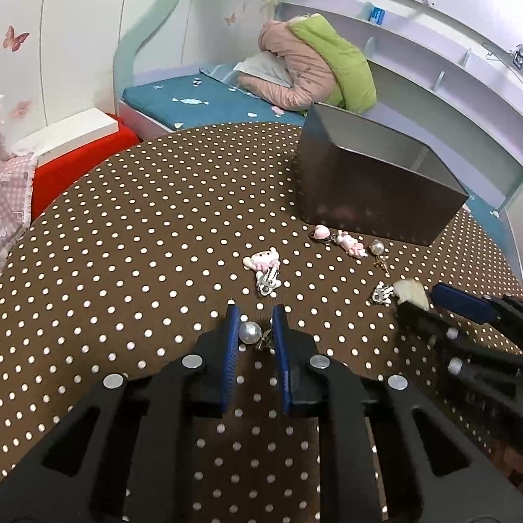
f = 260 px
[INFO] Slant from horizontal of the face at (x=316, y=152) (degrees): 88
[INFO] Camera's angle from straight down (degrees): 39
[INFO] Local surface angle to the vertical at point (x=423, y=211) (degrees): 1
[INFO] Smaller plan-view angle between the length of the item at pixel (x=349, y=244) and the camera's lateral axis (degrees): 17
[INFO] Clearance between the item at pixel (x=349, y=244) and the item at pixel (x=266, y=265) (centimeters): 3
